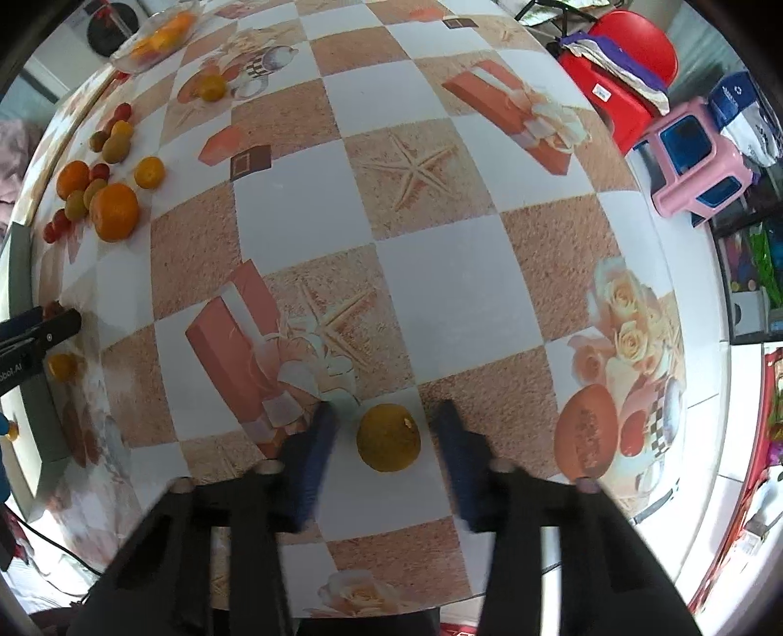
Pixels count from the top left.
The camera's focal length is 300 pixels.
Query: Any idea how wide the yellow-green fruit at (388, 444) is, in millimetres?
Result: The real width of the yellow-green fruit at (388, 444) is roughly 24 millimetres.
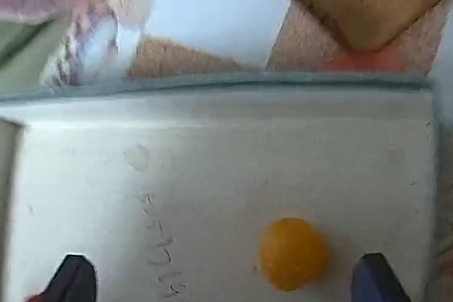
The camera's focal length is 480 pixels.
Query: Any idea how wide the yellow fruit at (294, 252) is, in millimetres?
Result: The real width of the yellow fruit at (294, 252) is roughly 23 millimetres.
